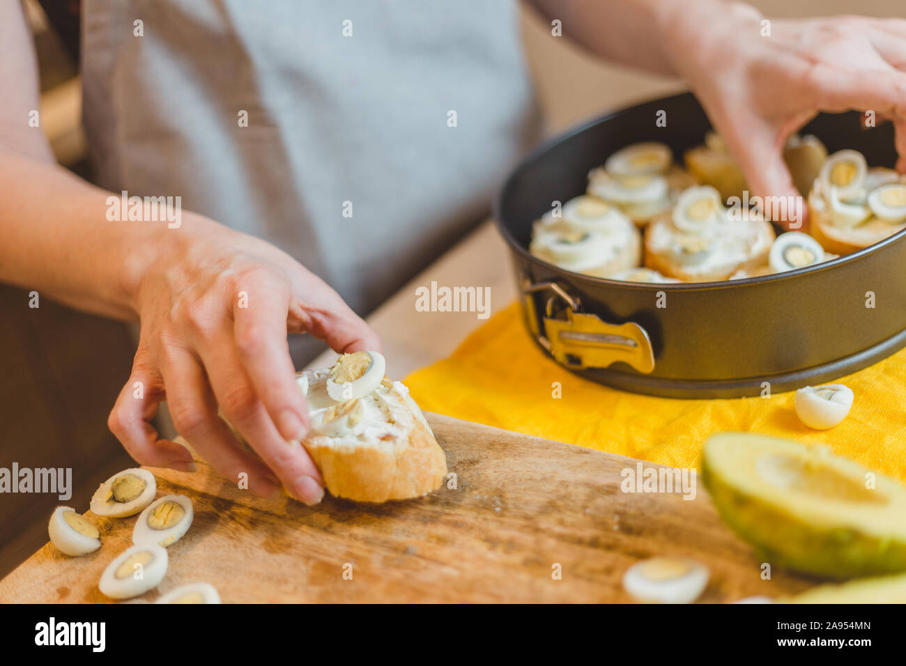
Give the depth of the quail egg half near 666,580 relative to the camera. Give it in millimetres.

359 millimetres

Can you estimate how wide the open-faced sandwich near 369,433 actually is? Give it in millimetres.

59 millimetres

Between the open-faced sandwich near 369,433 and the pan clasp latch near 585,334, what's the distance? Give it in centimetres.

10.2 centimetres

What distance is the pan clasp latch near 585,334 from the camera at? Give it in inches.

17.7 inches

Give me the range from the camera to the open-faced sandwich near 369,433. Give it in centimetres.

41.1 centimetres

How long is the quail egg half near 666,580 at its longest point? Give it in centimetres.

2.8 centimetres

